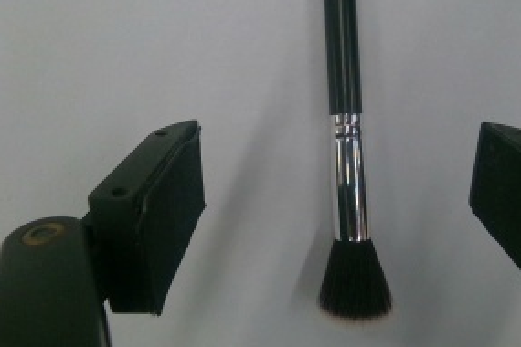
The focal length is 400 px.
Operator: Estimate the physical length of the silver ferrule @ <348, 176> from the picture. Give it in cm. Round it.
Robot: 5
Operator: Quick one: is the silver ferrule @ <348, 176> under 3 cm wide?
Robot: Yes
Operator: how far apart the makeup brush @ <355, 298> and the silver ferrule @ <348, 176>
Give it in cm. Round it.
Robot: 4
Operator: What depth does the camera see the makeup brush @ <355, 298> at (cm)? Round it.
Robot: 14
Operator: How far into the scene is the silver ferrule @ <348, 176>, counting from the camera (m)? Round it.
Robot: 0.15
